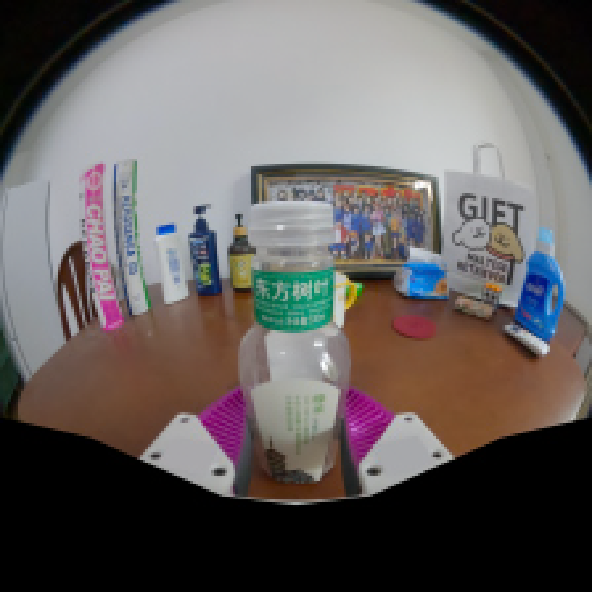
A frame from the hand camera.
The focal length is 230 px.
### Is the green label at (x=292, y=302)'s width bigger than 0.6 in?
yep

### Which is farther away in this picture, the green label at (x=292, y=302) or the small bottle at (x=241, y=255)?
the small bottle

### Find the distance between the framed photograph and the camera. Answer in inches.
25.1 in

